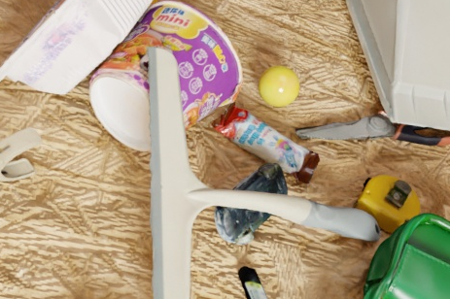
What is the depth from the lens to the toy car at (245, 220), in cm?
76.3
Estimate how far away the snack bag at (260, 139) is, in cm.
82.6
